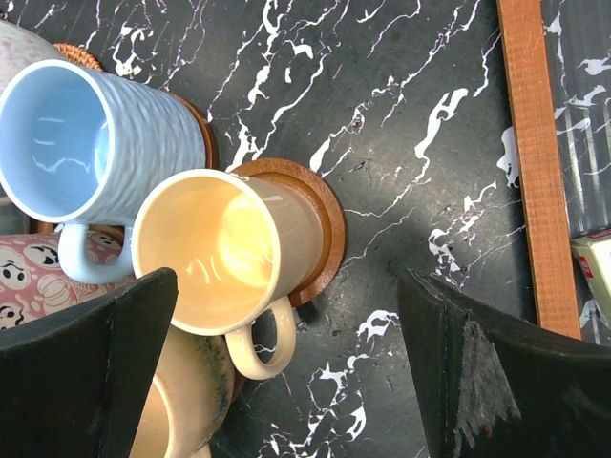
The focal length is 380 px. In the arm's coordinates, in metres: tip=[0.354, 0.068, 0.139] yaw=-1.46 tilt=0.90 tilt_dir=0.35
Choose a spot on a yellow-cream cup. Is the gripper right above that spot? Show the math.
Yellow-cream cup: pixel (221, 252)
Going straight down, the gripper lands at: (336, 254)
Error right in the image ≈ -0.060 m
Error up in the image ≈ 0.004 m
Image right, in the arm's axes = (cos(yaw), sin(yaw)) = (cos(-1.46), sin(-1.46)) = (0.111, -0.994)
Image up, in the arm's axes = (-sin(yaw), cos(yaw)) = (0.994, 0.111)
Move = error right · image right + error up · image up = -0.060 · (0.111, -0.994) + 0.004 · (0.994, 0.111) = (-0.003, 0.060) m
Target = tip + move = (0.354, 0.068) + (-0.003, 0.060) = (0.351, 0.128) m
Distance to move = √((-0.003)² + 0.060²) = 0.060 m
Lined up (within 0.02 m)? 0.060 ≥ 0.02, so no
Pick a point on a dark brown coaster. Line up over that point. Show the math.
Dark brown coaster: pixel (324, 215)
Going straight down, the gripper lands at: (336, 254)
Error right in the image ≈ -0.008 m
Error up in the image ≈ 0.027 m
Image right, in the arm's axes = (cos(yaw), sin(yaw)) = (cos(-1.46), sin(-1.46)) = (0.111, -0.994)
Image up, in the arm's axes = (-sin(yaw), cos(yaw)) = (0.994, 0.111)
Move = error right · image right + error up · image up = -0.008 · (0.111, -0.994) + 0.027 · (0.994, 0.111) = (0.026, 0.011) m
Target = tip + move = (0.354, 0.068) + (0.026, 0.011) = (0.380, 0.079) m
Distance to move = √(0.026² + 0.011²) = 0.028 m
Lined up before moving (within 0.02 m)? 0.028 ≥ 0.02, so no
